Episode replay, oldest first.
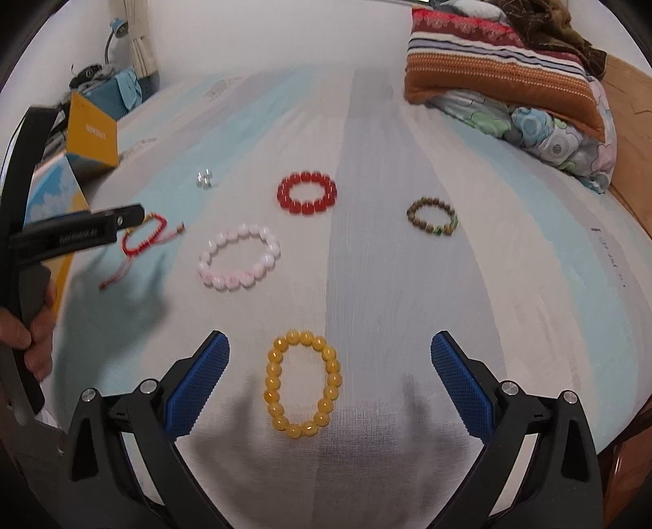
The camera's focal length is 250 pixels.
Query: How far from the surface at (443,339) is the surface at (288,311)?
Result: Approx. 0.117 m.
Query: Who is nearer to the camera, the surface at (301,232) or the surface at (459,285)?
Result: The surface at (459,285).
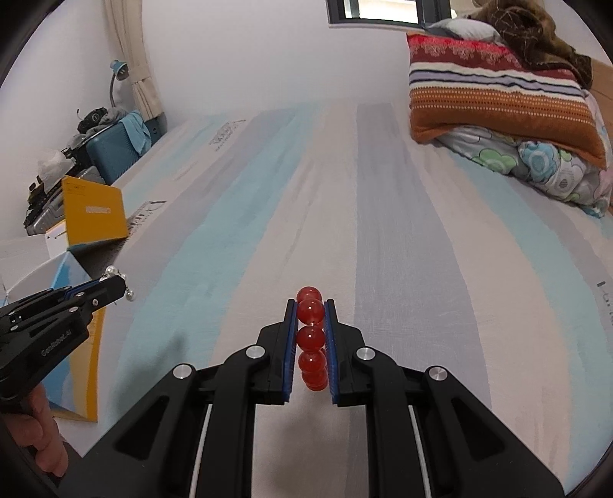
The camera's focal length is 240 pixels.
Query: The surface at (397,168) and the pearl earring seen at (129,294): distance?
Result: Approx. 0.558 m.
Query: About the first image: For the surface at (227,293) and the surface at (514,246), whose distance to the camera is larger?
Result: The surface at (514,246).
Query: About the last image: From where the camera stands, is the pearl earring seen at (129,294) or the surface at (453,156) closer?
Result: The pearl earring seen at (129,294).
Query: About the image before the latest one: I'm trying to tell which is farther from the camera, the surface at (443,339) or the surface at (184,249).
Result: The surface at (184,249).
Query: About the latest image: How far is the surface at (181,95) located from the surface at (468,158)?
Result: Approx. 1.335 m.
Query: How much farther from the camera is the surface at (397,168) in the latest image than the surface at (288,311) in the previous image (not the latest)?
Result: 0.331 m.
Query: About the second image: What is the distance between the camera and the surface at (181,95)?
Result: Approx. 0.913 m.
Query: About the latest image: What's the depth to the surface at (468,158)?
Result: Approx. 0.560 m.
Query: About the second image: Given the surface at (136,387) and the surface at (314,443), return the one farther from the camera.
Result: The surface at (136,387).
